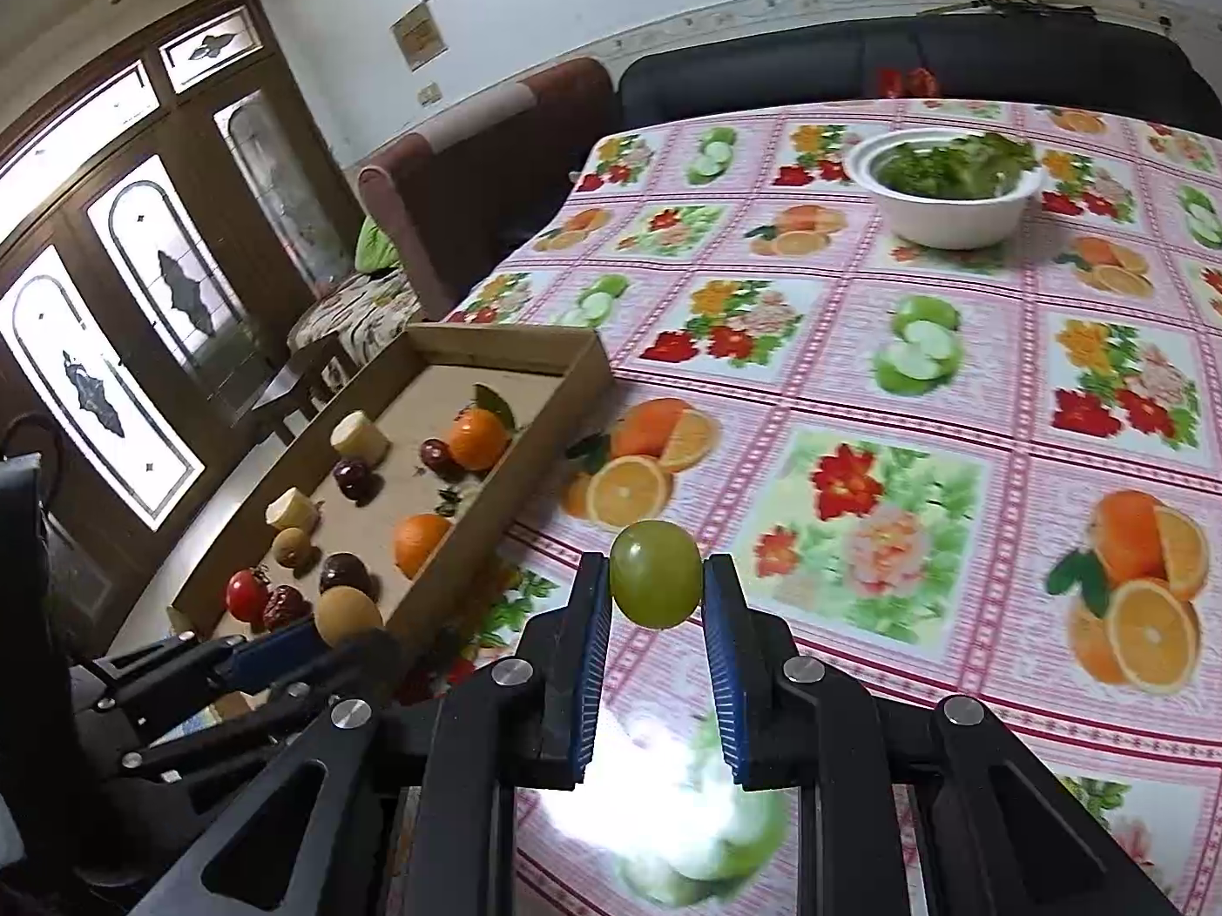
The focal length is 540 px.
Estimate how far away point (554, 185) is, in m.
1.575
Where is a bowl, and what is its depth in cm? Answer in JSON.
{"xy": [930, 223], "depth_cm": 29.4}
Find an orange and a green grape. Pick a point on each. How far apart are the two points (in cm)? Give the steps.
Orange: pixel (630, 490), depth ≈ 26.2 cm
Green grape: pixel (654, 561), depth ≈ 11.5 cm
Offset across the image ≈ 1.1 cm
Depth offset = 26.2 - 11.5 = 14.7 cm
Straight-line distance = √(offset across the image² + depth offset²) = √(1.1² + 14.7²) = 14.7 cm
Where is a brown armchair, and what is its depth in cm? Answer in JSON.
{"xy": [480, 175], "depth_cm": 134.5}
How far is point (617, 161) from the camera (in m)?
0.566
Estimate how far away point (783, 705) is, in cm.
7.5
